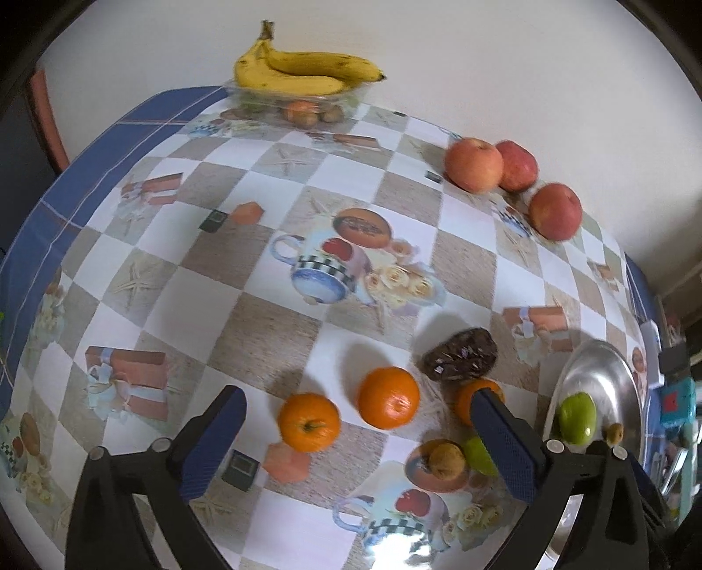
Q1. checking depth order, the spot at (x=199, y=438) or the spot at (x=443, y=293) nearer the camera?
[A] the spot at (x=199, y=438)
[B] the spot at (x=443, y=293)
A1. [A] the spot at (x=199, y=438)

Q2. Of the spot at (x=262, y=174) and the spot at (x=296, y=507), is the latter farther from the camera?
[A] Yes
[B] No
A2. [B] No

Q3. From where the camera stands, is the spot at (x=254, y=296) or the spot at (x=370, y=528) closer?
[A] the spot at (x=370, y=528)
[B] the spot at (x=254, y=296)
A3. [A] the spot at (x=370, y=528)

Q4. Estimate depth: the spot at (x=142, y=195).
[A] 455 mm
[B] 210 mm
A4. [B] 210 mm

